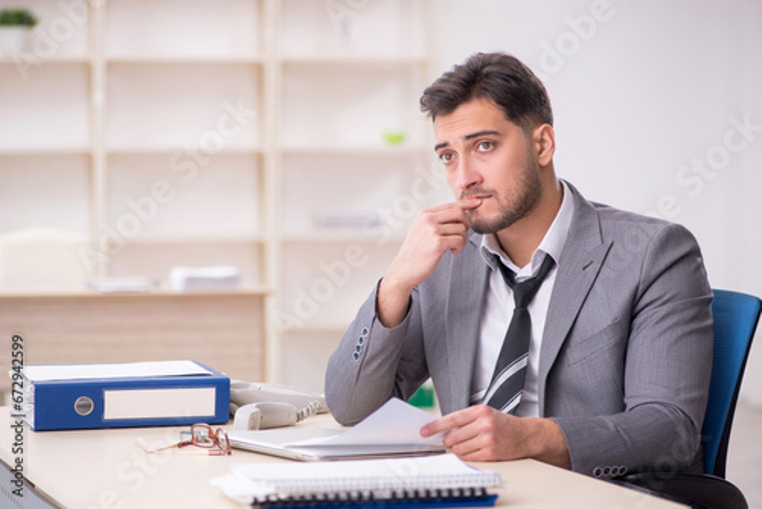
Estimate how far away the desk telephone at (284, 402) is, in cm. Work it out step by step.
Opposite edges: (229, 405), (326, 405)
Physical size across the line of sight ≈ 16.6 cm
Apparent size = 326 - 229 = 97 px
Focal length ≈ 1750 px
Depth = focal length * physical size / apparent size = 1750 * 16.6 / 97 = 299.5 cm
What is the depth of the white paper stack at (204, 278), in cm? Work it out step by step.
Opposite edges: (168, 278), (241, 277)
Physical size across the line of sight ≈ 24.1 cm
Apparent size = sqrt((241 - 168)^2 + (278 - 277)^2) = 73 px
Depth = focal length * physical size / apparent size = 1750 * 24.1 / 73 = 577.7 cm
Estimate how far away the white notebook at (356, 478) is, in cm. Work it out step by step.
Opposite edges: (215, 485), (495, 473)
Physical size across the line of sight ≈ 37.3 cm
Apparent size = sqrt((495 - 215)^2 + (485 - 473)^2) = 280 px
Depth = focal length * physical size / apparent size = 1750 * 37.3 / 280 = 233.1 cm
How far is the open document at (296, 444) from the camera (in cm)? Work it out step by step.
Opposite edges: (228, 433), (433, 419)
Physical size across the line of sight ≈ 30.6 cm
Apparent size = sqrt((433 - 228)^2 + (433 - 419)^2) = 205 px
Depth = focal length * physical size / apparent size = 1750 * 30.6 / 205 = 261.2 cm
